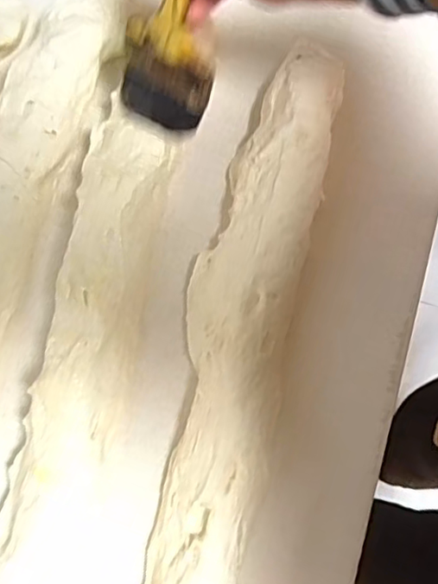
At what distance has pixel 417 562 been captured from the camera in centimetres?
85.0

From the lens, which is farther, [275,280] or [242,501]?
[275,280]

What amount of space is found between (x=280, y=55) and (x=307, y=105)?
11.8 centimetres

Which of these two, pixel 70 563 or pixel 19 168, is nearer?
pixel 70 563

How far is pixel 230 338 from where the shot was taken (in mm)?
498

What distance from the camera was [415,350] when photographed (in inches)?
52.79

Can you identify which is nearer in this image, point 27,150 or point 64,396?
point 64,396

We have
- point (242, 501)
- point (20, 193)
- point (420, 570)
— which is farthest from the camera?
point (420, 570)

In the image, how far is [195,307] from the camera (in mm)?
544

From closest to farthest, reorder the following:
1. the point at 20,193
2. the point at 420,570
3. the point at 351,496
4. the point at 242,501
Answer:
the point at 242,501
the point at 351,496
the point at 20,193
the point at 420,570

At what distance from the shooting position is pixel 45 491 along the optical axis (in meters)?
0.487

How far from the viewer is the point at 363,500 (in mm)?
523

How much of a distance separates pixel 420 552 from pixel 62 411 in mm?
629

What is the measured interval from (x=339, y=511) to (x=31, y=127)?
45.4cm

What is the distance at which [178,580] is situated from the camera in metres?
0.466

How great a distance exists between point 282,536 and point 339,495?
0.062 meters

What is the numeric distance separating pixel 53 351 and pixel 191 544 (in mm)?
197

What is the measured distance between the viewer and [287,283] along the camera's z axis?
0.531 metres

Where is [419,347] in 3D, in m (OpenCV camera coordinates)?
(0.457, 0.128, 1.349)

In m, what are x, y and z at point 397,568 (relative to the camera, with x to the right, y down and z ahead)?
(0.258, 0.399, 0.848)

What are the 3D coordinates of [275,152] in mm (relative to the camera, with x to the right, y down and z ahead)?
(52, -127, 549)

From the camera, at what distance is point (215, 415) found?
19.14 inches

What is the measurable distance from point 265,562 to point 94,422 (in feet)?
0.606
